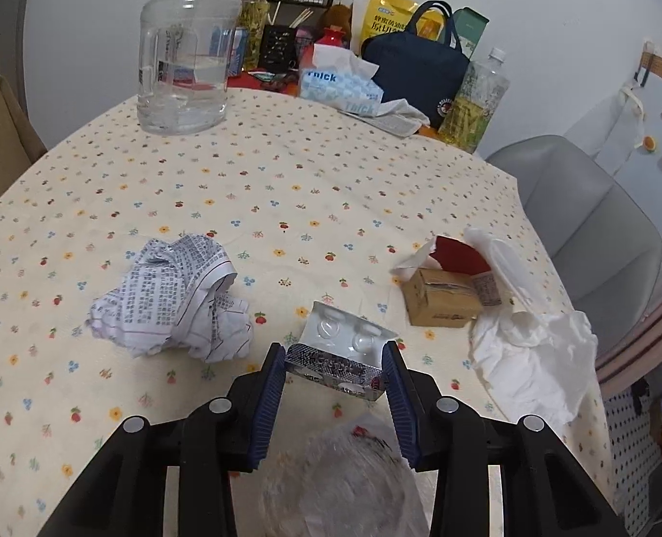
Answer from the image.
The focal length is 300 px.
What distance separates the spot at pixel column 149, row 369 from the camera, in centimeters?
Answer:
12.9 cm
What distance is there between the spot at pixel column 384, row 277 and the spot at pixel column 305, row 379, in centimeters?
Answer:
10.0 cm
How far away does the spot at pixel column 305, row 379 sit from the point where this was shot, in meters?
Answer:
0.151 m
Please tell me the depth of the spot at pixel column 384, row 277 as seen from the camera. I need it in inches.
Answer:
8.6 in
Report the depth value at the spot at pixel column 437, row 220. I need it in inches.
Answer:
11.6 in
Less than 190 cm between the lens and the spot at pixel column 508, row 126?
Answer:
Yes
